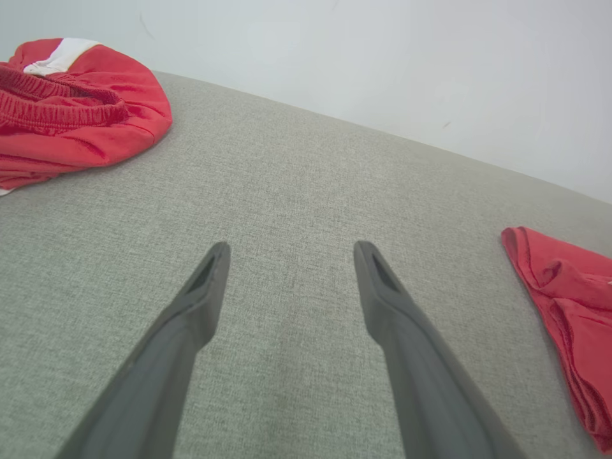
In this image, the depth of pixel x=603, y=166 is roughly 25.4 in.
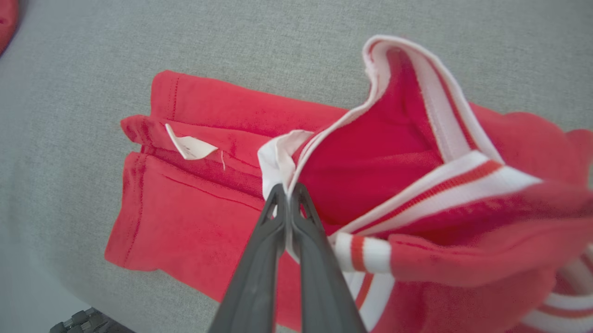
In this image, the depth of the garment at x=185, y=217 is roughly 7.1 in.
